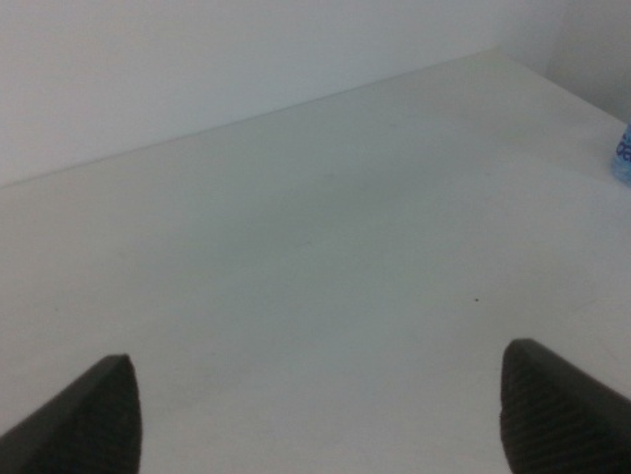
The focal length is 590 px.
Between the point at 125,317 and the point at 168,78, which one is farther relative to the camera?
the point at 168,78

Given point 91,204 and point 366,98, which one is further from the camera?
point 366,98

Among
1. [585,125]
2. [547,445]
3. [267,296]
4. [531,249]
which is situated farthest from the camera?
[585,125]

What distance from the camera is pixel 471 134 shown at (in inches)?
27.21

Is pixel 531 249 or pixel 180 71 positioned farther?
pixel 180 71

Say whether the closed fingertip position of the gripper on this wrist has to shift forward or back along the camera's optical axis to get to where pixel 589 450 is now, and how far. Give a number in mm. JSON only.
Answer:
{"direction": "back", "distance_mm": 34}

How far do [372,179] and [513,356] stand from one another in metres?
0.52

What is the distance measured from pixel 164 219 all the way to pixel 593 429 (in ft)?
1.69

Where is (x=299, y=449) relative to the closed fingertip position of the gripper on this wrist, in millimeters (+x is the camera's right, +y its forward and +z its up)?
(-14, 279, -113)

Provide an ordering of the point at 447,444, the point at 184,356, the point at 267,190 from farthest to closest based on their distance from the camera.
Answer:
1. the point at 267,190
2. the point at 184,356
3. the point at 447,444

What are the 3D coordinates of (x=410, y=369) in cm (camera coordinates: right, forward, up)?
(7.2, 44.8, -9.9)

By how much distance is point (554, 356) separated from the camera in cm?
10.4

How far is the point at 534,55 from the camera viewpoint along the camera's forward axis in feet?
3.04

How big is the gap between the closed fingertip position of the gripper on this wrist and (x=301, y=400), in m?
0.32

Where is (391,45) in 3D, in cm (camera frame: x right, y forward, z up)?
(9.4, 74.4, 23.9)

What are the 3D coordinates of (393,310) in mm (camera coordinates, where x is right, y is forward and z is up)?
(65, 491, -60)

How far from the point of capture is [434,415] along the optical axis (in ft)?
1.38

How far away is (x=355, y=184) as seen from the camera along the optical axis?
2.010ft

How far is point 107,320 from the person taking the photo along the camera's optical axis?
1.555 ft

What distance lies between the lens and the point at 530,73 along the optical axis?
810 mm

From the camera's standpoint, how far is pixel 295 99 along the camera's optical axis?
0.71 m

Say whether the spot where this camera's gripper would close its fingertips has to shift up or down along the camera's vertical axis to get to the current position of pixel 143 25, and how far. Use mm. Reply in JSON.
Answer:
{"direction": "up", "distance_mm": 226}

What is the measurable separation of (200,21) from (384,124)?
23.9 centimetres

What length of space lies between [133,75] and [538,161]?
436mm

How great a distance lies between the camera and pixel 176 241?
542 mm

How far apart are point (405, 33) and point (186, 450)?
1.855 feet

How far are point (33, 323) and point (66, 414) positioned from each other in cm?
42.5
